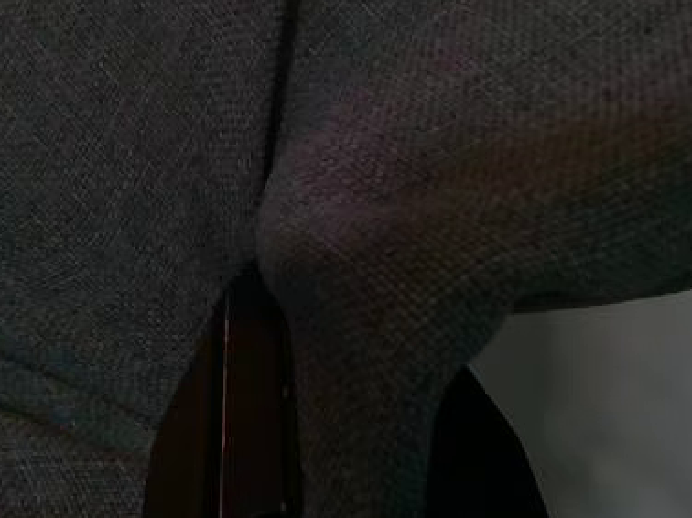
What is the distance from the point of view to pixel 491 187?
2.74 inches

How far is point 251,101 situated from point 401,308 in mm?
41

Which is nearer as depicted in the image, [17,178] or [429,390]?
[429,390]

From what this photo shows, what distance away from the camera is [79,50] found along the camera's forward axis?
0.10 meters

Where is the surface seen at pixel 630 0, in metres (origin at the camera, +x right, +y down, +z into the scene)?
(0.028, -0.025, 0.074)

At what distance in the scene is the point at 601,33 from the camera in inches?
2.91

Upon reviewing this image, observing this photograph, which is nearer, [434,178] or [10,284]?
[434,178]

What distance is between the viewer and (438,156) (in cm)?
7.4

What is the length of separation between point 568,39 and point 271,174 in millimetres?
37

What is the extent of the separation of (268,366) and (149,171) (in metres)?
0.04

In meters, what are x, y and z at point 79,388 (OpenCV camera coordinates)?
(-0.037, 0.018, 0.101)

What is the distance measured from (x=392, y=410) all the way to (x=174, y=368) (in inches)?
1.59

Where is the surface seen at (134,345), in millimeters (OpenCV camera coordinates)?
(-29, 12, 100)

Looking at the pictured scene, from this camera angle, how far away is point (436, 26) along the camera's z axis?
0.273ft

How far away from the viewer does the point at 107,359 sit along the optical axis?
10.1 centimetres

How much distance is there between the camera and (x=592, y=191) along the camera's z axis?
68mm

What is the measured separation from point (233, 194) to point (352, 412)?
37 millimetres

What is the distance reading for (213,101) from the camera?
0.10 m

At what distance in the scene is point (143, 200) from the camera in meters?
0.10

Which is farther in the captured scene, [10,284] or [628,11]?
[10,284]
